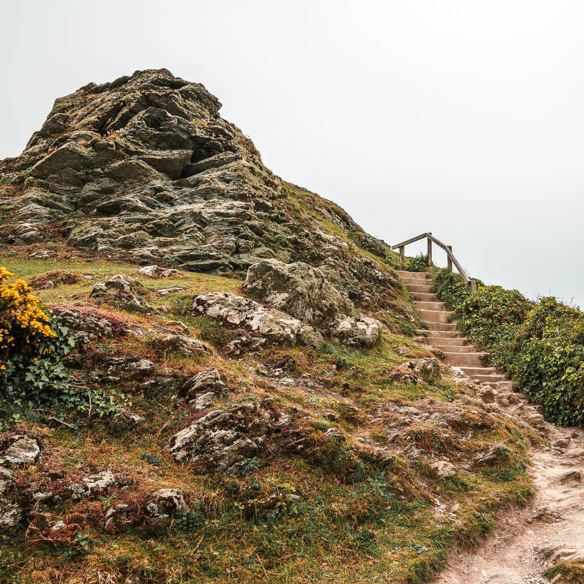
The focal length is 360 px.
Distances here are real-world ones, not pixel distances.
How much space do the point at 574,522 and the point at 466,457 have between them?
1702 mm

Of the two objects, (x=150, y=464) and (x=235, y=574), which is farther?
(x=150, y=464)

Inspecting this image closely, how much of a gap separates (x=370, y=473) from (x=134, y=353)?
455 cm

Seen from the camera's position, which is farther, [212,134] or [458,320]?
[212,134]

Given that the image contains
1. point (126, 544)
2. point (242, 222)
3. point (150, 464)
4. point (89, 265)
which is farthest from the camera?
point (242, 222)

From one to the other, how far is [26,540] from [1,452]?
1.09m

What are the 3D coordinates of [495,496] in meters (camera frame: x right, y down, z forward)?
(3.30, 3.31, 5.79)

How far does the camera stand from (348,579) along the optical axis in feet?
13.5

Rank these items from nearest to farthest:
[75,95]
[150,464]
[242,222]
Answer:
1. [150,464]
2. [242,222]
3. [75,95]

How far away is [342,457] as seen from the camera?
575 cm

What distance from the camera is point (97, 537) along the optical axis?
12.5ft

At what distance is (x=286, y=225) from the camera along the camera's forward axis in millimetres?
19109

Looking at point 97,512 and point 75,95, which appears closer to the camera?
point 97,512

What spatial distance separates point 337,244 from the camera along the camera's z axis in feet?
63.8

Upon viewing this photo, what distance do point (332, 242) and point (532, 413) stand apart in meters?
12.1

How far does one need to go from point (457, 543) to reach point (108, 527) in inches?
176

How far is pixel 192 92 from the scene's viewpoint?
79.4ft

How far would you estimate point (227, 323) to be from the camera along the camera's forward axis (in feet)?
30.8

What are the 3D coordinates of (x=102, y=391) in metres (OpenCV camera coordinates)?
(-3.01, 1.58, 5.69)

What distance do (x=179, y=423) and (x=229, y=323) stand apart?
395cm

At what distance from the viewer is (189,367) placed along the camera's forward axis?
263 inches

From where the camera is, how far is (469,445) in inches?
274

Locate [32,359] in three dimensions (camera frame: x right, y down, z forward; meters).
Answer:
(-3.94, 1.03, 5.44)
